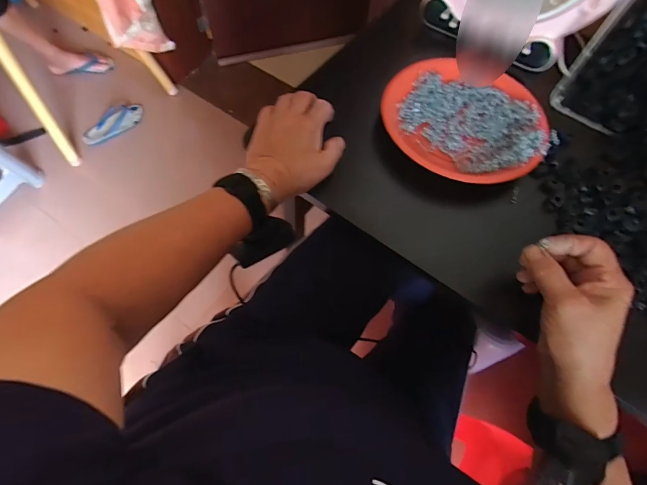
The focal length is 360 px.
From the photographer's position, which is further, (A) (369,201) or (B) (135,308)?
(A) (369,201)

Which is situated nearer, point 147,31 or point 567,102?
point 567,102

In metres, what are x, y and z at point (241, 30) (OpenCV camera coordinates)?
(-0.331, -0.855, 1.447)

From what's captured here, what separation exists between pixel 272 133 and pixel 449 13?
0.327m

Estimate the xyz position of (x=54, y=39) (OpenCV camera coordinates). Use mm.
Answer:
(-1204, -911, 1610)

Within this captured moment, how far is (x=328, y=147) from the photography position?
1.320 ft

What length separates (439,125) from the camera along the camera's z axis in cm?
44.6

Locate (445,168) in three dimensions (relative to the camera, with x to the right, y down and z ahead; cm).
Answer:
(14.3, -8.7, 42.0)

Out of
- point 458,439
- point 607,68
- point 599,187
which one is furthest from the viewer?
point 458,439

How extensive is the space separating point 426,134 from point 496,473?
1.641ft

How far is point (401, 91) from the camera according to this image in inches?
17.96

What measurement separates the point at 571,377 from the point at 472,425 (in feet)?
1.524

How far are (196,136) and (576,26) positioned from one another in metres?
1.402

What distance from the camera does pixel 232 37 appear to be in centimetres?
146.8

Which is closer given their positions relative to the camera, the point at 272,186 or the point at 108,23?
the point at 272,186

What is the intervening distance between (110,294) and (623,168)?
0.557 meters

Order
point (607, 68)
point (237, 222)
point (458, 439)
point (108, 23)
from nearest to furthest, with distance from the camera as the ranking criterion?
point (237, 222) < point (607, 68) < point (458, 439) < point (108, 23)

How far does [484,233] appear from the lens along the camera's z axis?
1.364 feet

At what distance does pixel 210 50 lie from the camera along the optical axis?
149.7 cm

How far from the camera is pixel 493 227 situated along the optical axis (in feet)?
1.360

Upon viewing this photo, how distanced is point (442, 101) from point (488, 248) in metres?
0.196

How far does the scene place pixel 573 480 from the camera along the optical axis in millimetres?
262

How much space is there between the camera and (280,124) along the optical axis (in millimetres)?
397
